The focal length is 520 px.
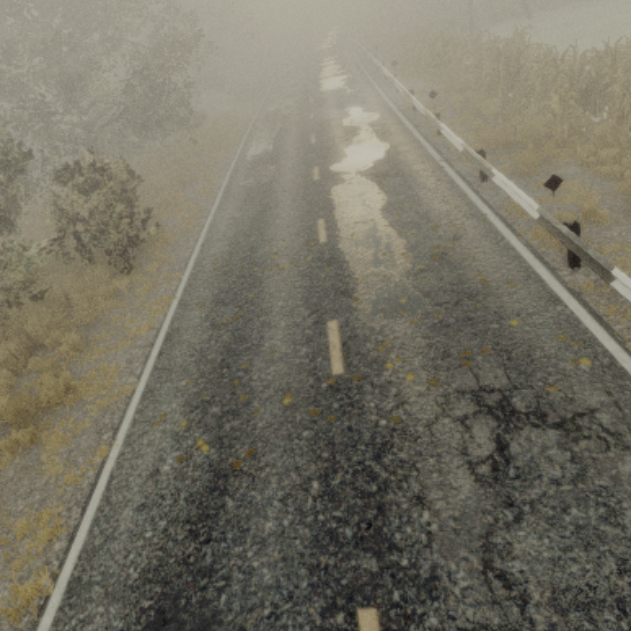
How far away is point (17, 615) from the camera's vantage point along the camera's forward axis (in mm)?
5889

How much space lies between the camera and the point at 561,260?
995cm

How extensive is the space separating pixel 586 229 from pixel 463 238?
216cm

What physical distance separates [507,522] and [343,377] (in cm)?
307

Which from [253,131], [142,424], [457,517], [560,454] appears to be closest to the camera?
[457,517]

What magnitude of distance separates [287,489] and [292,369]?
2399mm

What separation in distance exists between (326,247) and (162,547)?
25.3 ft

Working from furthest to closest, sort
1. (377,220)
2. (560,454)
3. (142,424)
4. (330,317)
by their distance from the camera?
(377,220), (330,317), (142,424), (560,454)

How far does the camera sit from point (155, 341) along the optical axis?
10.6 m

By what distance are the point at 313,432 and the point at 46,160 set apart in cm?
2106

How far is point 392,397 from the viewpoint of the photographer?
24.6ft

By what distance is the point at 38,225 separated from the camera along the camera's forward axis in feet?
73.0

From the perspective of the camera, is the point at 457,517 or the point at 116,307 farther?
the point at 116,307

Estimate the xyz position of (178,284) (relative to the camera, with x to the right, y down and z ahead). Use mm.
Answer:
(-3544, -802, 12945)

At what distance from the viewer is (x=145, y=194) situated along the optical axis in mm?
21405

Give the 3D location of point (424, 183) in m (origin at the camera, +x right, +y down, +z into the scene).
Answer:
(2.82, -3.56, 14.35)

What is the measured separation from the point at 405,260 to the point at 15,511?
822 cm

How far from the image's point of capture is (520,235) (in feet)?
36.1

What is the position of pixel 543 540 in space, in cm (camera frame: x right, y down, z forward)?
(211, 212, 543)

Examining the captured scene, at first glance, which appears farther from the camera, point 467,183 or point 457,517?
point 467,183

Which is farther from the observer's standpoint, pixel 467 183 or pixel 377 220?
pixel 467 183
